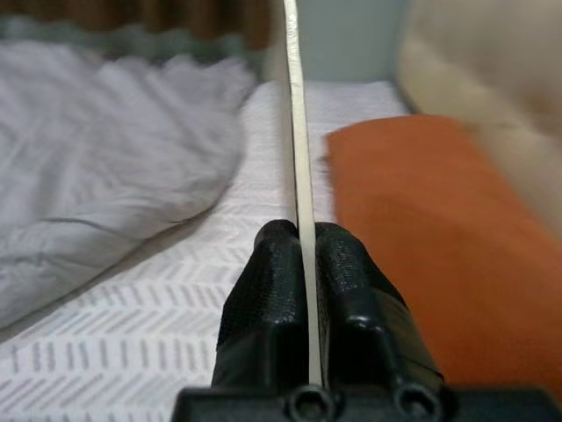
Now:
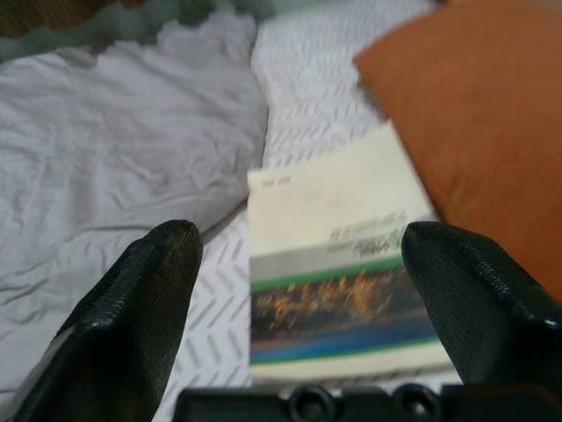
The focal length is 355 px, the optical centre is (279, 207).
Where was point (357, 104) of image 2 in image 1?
[316, 175]
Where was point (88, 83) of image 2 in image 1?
[88, 85]
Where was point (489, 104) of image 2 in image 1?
[401, 209]
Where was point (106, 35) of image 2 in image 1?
[120, 48]
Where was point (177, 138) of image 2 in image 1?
[153, 159]
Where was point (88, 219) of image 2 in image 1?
[47, 209]
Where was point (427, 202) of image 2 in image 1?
hidden
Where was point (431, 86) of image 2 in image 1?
[368, 181]
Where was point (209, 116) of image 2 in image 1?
[187, 148]
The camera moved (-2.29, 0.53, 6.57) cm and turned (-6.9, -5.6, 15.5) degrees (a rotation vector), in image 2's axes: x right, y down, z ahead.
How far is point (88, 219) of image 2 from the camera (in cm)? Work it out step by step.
In image 1: (47, 209)
Lens distortion: small
With the camera's turn undone = (47, 209) rotated by (6.9, 5.6, -15.5) degrees = (97, 222)
Disparity in x = 97 - 88 = 9 px, too small to triangulate
Depth: about 45.8 cm
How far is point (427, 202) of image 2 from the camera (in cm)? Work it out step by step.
In image 1: hidden, so can't triangulate
Depth: about 37.4 cm
